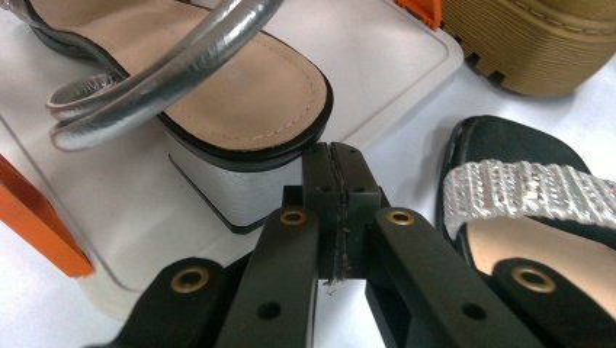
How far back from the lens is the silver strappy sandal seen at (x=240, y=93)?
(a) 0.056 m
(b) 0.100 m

b

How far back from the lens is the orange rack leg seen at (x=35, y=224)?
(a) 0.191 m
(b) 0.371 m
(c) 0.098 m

c

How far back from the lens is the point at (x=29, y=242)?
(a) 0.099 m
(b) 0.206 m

a

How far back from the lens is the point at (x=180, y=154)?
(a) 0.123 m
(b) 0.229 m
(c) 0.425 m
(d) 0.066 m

a

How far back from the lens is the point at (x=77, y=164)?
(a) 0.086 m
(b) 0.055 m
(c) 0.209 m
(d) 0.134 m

d

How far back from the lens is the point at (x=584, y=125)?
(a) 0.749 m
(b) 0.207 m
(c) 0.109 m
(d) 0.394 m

b

